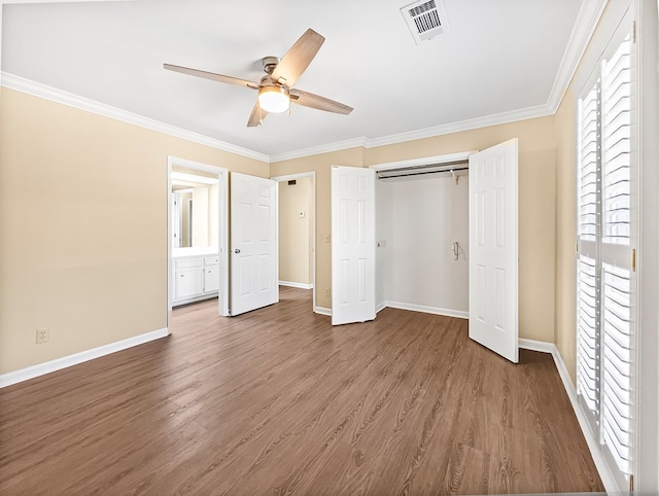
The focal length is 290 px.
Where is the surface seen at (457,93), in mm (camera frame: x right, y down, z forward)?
(1207, -1459, 2703)

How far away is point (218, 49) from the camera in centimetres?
205

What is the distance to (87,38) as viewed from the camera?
6.34 ft

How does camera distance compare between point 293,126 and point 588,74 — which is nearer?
point 588,74

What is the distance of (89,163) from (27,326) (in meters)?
1.60

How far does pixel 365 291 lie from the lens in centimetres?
404

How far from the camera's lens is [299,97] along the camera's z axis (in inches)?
88.2

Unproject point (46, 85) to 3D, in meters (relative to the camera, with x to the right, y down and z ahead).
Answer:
(-2.49, -1.43, 2.53)

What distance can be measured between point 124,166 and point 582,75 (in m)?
4.11

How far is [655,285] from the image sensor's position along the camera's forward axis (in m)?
1.00

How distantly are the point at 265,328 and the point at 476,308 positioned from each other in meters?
2.60

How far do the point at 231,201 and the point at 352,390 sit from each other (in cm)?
317

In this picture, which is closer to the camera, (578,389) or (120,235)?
(578,389)

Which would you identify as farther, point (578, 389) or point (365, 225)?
point (365, 225)

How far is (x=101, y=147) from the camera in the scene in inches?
117

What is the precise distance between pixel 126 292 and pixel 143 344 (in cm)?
63

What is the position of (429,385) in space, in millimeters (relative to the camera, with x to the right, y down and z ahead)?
(829, 1135, 2371)

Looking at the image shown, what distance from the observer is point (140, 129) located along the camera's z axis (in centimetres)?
327

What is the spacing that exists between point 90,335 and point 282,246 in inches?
168

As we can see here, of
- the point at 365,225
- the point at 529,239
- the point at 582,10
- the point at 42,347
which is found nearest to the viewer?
the point at 582,10

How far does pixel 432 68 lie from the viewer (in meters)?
2.29

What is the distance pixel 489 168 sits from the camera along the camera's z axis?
301cm

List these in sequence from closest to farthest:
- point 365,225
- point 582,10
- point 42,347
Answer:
point 582,10 < point 42,347 < point 365,225
